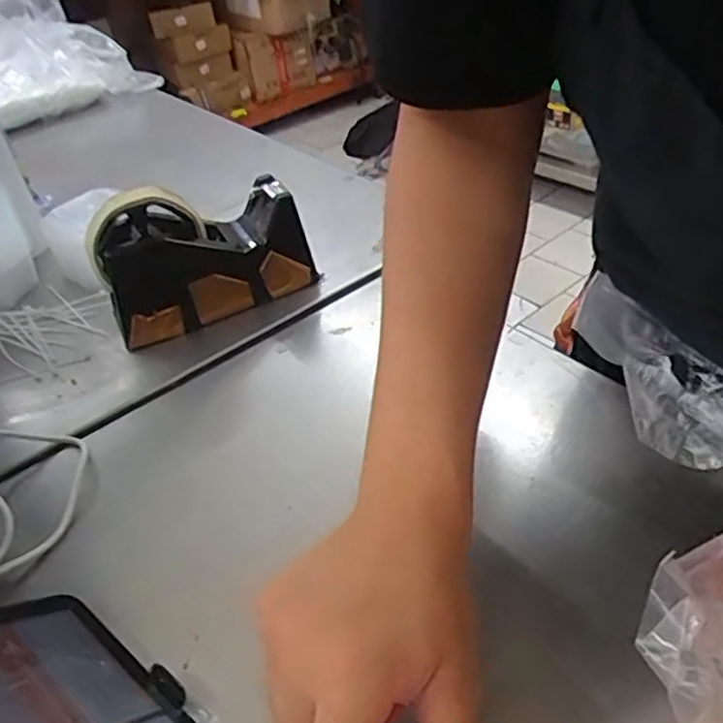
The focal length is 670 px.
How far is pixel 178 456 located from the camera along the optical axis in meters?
0.42

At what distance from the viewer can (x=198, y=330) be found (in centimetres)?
52.5

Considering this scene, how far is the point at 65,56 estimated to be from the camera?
39.96 inches

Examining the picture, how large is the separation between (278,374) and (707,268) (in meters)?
0.29

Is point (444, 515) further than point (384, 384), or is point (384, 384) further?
point (384, 384)

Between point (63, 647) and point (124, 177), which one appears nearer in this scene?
point (63, 647)

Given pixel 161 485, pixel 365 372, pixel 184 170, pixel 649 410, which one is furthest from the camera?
pixel 184 170

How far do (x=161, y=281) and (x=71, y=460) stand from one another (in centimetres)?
14.4

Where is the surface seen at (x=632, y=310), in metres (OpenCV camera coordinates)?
(0.156, -0.029, 0.386)

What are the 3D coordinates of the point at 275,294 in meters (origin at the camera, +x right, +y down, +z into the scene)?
(-0.069, -0.055, 0.541)

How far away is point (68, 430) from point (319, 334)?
182 mm

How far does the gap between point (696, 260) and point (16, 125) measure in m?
0.95

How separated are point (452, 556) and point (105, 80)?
996mm

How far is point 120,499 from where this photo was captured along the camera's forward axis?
39.7 centimetres

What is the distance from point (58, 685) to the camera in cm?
27.6

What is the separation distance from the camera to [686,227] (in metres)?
0.24

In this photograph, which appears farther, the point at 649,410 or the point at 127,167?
the point at 127,167

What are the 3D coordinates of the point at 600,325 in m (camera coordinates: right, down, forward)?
(0.136, -0.021, 0.381)

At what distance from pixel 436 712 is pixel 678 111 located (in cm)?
20.7

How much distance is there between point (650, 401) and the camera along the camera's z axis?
359mm

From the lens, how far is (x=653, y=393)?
0.36 metres

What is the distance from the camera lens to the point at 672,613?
22.9 cm

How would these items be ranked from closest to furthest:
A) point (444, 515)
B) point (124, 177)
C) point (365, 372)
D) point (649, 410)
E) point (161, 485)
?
point (444, 515) → point (649, 410) → point (161, 485) → point (365, 372) → point (124, 177)
